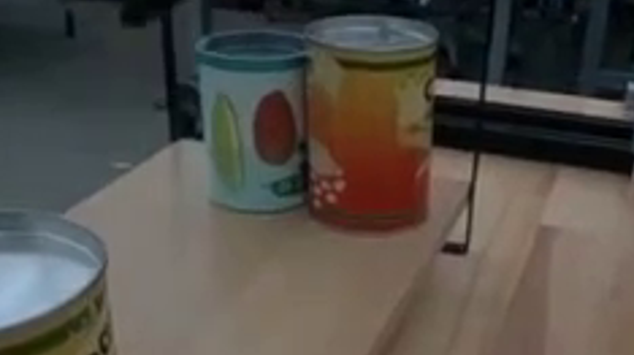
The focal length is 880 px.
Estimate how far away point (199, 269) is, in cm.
42.3
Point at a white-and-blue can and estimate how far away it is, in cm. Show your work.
Pixel: (253, 60)
Opposite edges: (251, 31), (251, 210)
Apparent span = 210 − 31 = 179 px
Physical span ≈ 9.5 cm
Distance from the camera = focal length × physical span ÷ apparent span = 880 × 9.5 ÷ 179 = 46.7 cm
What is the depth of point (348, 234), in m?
0.460
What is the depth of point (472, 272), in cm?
52.5
